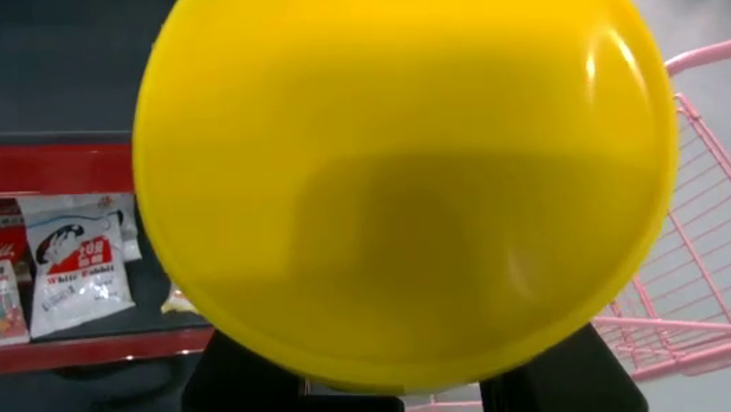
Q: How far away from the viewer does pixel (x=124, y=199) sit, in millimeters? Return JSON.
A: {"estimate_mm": 730}
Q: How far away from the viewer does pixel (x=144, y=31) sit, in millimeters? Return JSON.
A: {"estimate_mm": 405}
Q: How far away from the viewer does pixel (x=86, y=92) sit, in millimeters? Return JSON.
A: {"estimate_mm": 347}
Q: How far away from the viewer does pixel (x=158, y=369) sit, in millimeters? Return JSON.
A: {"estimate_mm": 994}
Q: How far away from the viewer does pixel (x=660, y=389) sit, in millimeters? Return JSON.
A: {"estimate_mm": 1302}
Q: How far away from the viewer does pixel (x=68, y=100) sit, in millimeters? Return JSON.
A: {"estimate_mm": 340}
